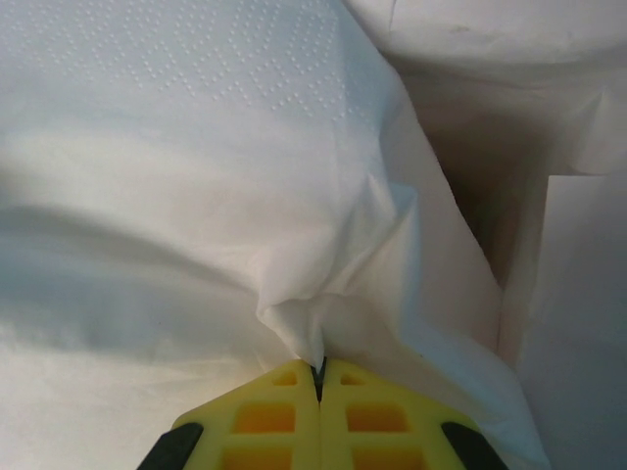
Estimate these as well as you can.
deeper object, the spot at pixel [275, 124] vs the spot at pixel [188, 421] ... the spot at pixel [275, 124]
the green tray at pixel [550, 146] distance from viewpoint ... no green tray visible
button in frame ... N
the spot at pixel [49, 375] observed depth ... 101 mm
